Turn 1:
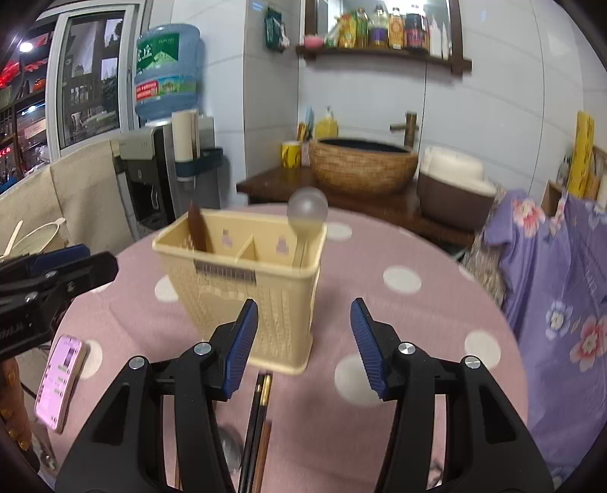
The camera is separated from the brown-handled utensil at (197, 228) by 22.1 centimetres.
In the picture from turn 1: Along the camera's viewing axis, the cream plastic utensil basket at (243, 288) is 16.7 centimetres out.
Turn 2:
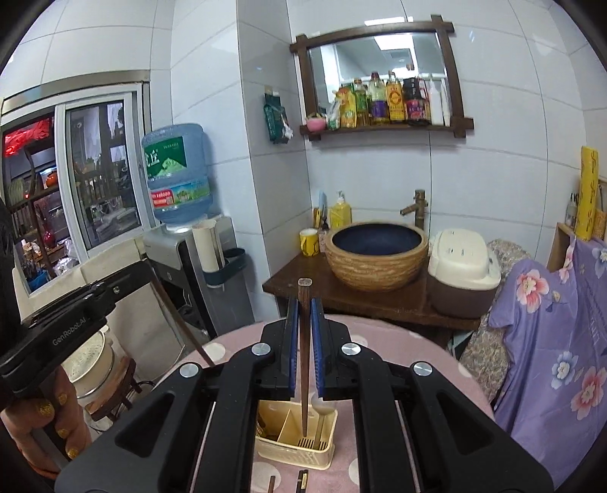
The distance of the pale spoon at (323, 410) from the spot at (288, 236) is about 82.5 centimetres.
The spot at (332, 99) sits 93.0 centimetres from the camera.
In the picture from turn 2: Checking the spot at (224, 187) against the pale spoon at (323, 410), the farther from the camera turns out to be the spot at (224, 187).
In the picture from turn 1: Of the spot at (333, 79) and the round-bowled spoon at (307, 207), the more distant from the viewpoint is the spot at (333, 79).
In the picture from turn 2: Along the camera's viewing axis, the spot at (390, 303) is 68.3 centimetres out.
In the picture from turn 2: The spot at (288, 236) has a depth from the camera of 103.4 centimetres.
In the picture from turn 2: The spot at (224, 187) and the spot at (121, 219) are 54.2 centimetres apart.
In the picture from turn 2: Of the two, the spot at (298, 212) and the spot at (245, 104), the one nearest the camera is the spot at (245, 104).
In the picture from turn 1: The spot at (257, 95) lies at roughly 73.9 centimetres from the camera.
